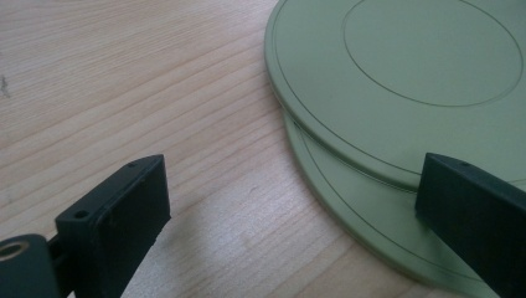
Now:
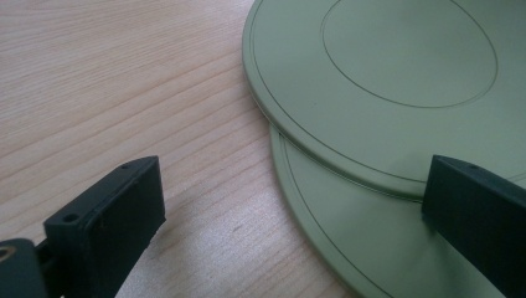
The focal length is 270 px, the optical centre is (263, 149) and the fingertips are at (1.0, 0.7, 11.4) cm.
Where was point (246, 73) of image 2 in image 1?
[266, 63]
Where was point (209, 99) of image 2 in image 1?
[224, 79]
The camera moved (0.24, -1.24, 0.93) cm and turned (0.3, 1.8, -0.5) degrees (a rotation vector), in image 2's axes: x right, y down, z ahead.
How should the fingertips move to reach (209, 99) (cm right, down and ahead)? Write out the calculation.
In image 1: (224, 79)
Lens distortion: small
With the camera's turn undone = (224, 79) rotated by (-0.3, -1.8, 0.5) degrees = (216, 80)
Disparity in y = 80 − 99 = -19 px
Pixels from centre = 80 − 149 = -69 px
Depth = (focal length × move down − pixels from centre × move ahead) / disparity = (270 × (-1.24) − (-69) × 0.93) / (-19) = (-334.8 − (-64.17)) / (-19) = -270.63 / (-19) = 14.2 cm
Right of the camera = (x − centre x) × depth / focal length = (209 − 263) × 14.2 / 270 = -2.8 cm
Down from the camera = (y − centre y) × depth / focal length = (99 − 149) × 14.2 / 270 = -2.6 cm
Offset = (right, down, depth) − fingertips = (-2.8, -2.6, 14.2) − (1.0, 0.7, 11.4) = (-3.8, -3.3, 2.8) cm
Would closing now pinch that exact spot? no
